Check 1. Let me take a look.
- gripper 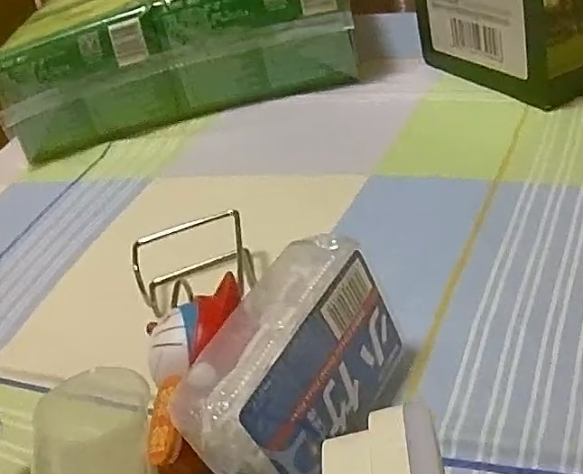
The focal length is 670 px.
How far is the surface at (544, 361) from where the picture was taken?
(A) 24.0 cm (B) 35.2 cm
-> A
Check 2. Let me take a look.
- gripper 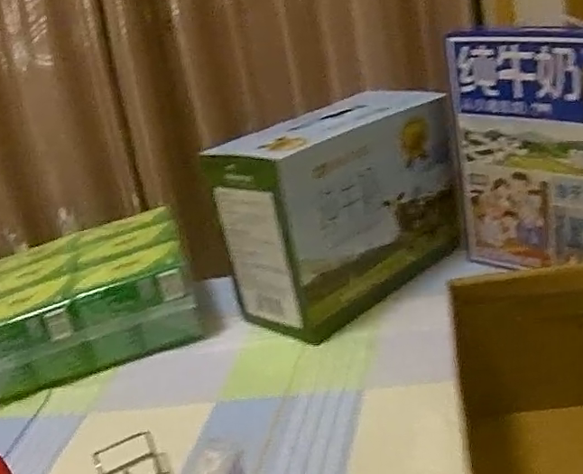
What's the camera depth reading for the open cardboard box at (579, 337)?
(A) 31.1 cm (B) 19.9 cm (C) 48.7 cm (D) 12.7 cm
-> C
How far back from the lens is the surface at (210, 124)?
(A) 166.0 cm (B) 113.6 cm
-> A
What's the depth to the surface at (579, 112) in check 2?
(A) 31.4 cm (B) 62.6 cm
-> B
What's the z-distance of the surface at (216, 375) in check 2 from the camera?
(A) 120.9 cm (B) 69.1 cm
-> B
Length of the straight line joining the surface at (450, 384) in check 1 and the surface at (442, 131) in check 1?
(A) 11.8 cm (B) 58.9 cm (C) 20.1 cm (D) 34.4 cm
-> C
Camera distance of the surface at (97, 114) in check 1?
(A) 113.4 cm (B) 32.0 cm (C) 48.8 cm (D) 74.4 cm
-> C
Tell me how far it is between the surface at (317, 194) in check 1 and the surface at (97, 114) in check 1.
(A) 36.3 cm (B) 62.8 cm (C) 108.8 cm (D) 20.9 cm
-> D
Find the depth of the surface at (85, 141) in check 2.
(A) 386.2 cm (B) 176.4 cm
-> B
